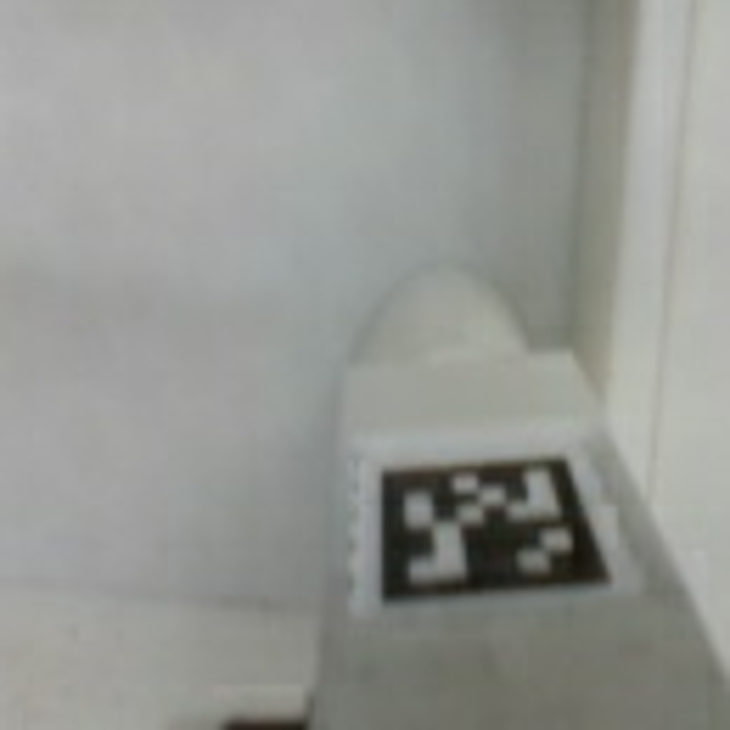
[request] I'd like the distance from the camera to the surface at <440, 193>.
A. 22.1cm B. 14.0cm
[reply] B.
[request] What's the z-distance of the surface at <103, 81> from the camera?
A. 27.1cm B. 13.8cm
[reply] B.
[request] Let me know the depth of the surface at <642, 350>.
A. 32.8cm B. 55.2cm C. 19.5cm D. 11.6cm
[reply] D.
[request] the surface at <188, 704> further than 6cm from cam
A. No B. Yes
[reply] B.
